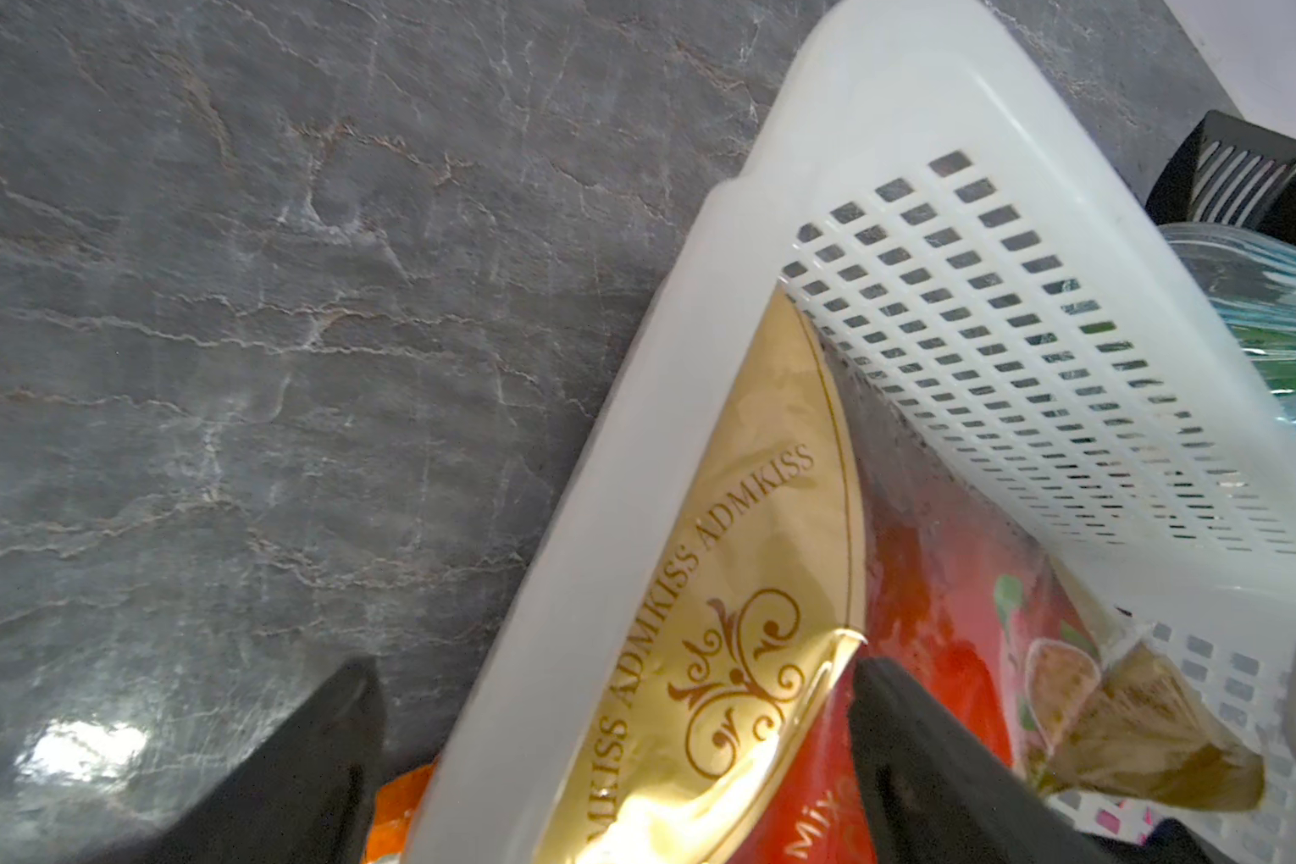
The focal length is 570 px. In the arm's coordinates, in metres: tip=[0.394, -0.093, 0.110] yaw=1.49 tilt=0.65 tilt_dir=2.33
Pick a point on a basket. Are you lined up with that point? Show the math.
Basket: pixel (670, 407)
Spot straight below the gripper: (473, 536)
Offset right in the image ≈ 0.004 m
Offset up in the image ≈ 0.045 m
Image right, in the arm's axes = (cos(yaw), sin(yaw)) = (cos(1.49), sin(1.49)) = (0.081, 0.997)
Image up, in the arm's axes = (-sin(yaw), cos(yaw)) = (-0.997, 0.081)
Move = offset right × image right + offset up × image up = 0.004 × (0.081, 0.997) + 0.045 × (-0.997, 0.081) = (-0.045, 0.008) m
Goal = tip + move = (0.394, -0.093) + (-0.045, 0.008) = (0.349, -0.085) m
Length of the move = √((-0.045)² + 0.008²) = 0.046 m
Lined up (within 0.02 m)? 0.046 ≥ 0.02, so no
